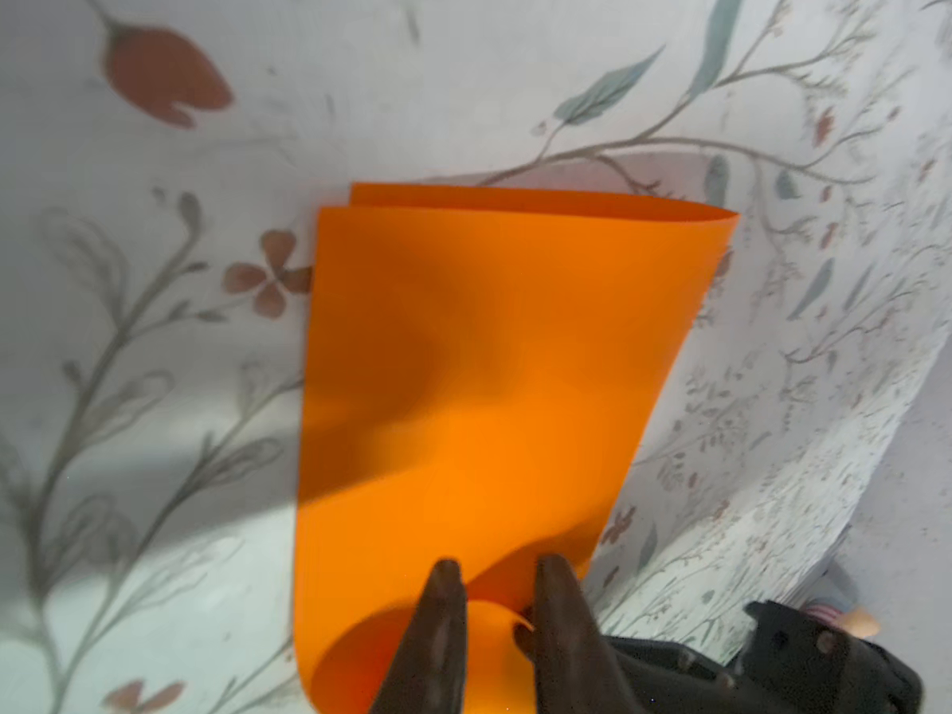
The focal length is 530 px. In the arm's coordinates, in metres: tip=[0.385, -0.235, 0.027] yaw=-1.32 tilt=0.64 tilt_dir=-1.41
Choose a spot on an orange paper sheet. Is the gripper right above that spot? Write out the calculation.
Orange paper sheet: pixel (506, 310)
Where the gripper would land: (428, 491)
Error right in the image ≈ 0.017 m
Error up in the image ≈ 0.036 m
Image right, in the arm's axes = (cos(yaw), sin(yaw)) = (cos(-1.32), sin(-1.32)) = (0.248, -0.969)
Image up, in the arm's axes = (-sin(yaw), cos(yaw)) = (0.969, 0.248)
Move = error right × image right + error up × image up = 0.017 × (0.248, -0.969) + 0.036 × (0.969, 0.248) = (0.039, -0.008) m
Goal = tip + move = (0.385, -0.235) + (0.039, -0.008) = (0.424, -0.243) m
Length of the move = √(0.039² + (-0.008)²) = 0.040 m
Lined up (within 0.02 m)? 0.040 ≥ 0.02, so no
